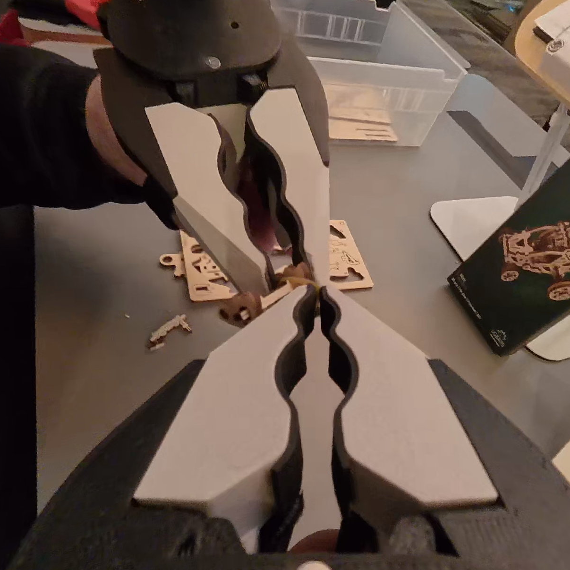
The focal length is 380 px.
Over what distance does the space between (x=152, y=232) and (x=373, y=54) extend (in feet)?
1.61

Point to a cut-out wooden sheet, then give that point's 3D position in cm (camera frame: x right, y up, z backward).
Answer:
(345, 258), at (6.1, 2.4, -37.3)

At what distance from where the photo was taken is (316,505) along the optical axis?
8.97 inches

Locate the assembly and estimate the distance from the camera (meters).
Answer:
(242, 309), 0.140 meters

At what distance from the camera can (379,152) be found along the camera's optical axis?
0.52m

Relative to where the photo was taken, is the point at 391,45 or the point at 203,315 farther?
the point at 391,45

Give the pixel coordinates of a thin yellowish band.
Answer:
(304, 281)

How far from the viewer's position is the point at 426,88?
46.8 cm

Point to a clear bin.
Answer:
[380, 76]

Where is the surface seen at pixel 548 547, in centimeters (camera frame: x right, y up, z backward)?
(4.0, -4.0, -5.0)

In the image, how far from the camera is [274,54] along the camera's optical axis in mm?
181

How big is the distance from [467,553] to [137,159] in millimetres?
163

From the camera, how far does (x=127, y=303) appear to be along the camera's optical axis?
0.31 m

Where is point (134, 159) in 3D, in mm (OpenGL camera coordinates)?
(-59, 48, -164)

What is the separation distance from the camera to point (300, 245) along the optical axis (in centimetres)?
15.7

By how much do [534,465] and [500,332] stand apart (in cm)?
29.2

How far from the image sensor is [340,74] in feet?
1.42

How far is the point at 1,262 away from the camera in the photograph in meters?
0.32

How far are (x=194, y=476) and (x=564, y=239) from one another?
318 millimetres
